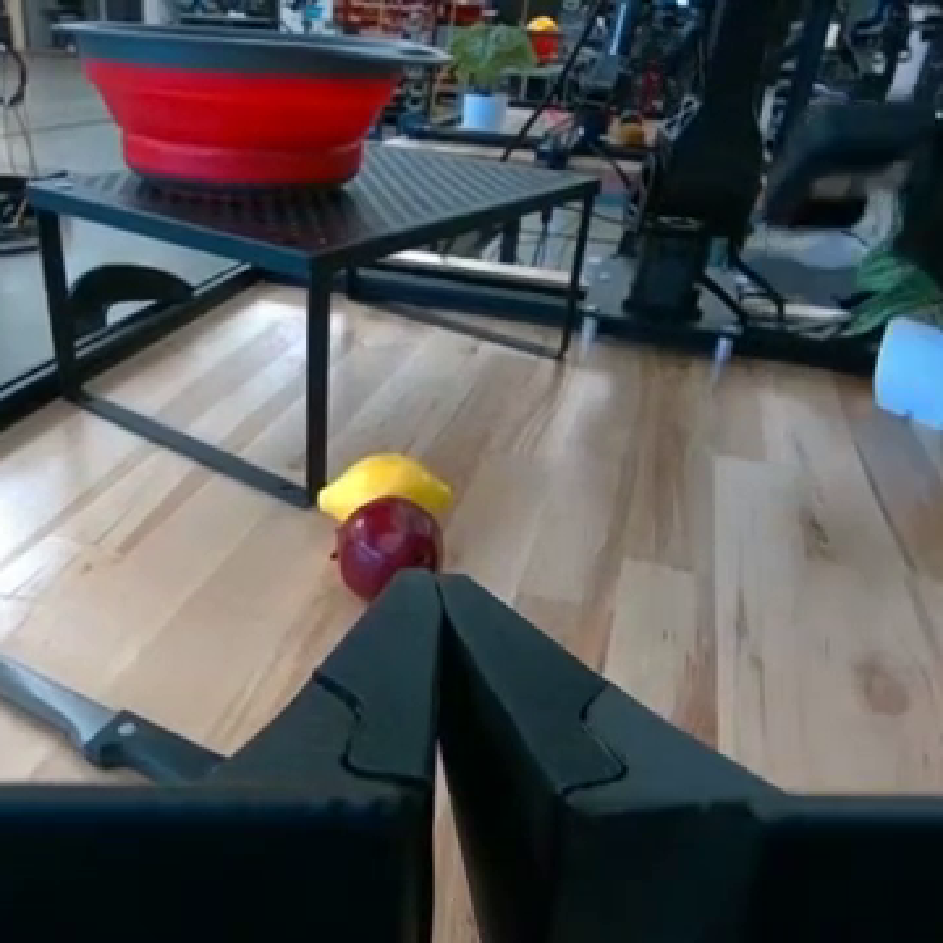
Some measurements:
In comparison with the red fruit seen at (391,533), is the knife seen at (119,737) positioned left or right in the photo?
left
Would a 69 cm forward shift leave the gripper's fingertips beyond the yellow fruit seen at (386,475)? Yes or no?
yes
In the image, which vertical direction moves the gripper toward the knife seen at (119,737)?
down
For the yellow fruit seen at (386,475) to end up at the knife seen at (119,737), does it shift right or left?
left
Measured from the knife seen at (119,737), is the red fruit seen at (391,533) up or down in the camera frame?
up
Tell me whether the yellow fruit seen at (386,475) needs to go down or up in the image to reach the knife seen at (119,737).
down
